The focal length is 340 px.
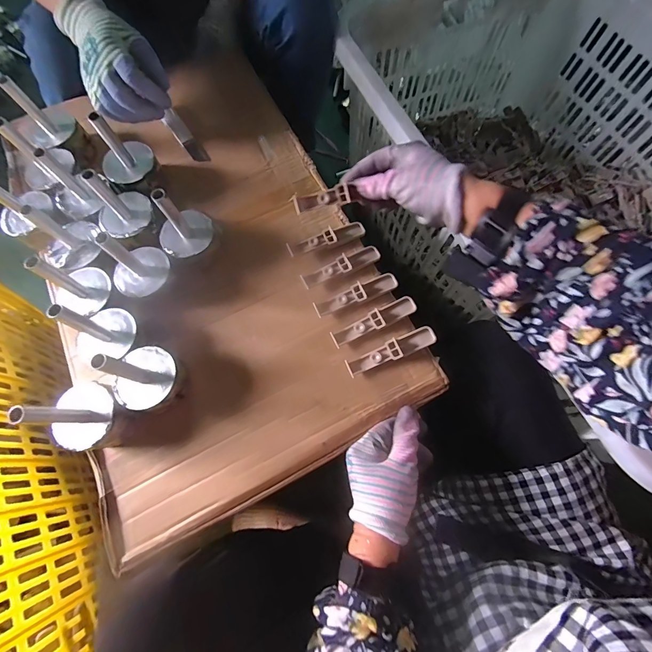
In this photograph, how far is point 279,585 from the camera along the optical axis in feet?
1.259

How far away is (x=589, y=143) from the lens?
0.773 m

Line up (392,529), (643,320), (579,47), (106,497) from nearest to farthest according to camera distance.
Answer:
(643,320), (392,529), (106,497), (579,47)

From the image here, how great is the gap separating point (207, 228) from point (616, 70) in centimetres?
84.9

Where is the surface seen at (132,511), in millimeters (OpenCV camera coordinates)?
(-189, 181, 332)

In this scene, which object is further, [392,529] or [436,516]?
[436,516]

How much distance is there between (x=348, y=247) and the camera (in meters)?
0.414

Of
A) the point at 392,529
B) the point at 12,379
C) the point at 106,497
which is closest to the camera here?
the point at 392,529

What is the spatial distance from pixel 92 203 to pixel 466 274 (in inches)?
17.36

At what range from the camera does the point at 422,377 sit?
362 mm

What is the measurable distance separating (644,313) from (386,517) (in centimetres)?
26.5

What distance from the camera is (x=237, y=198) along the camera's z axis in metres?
0.444

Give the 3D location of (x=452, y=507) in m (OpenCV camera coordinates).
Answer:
(0.150, 0.216, 0.405)

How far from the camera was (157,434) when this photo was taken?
1.164 ft

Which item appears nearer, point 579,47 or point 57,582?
point 57,582

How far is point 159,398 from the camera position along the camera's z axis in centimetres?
32.8

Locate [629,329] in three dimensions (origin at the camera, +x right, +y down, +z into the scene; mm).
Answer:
(236, 3, 265)

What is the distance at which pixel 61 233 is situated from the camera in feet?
1.206

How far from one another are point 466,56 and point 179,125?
0.636 meters

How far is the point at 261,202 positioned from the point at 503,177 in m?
0.540

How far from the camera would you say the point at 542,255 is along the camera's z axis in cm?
28.9

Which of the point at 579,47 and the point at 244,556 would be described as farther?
the point at 579,47

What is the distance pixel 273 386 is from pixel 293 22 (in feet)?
1.727
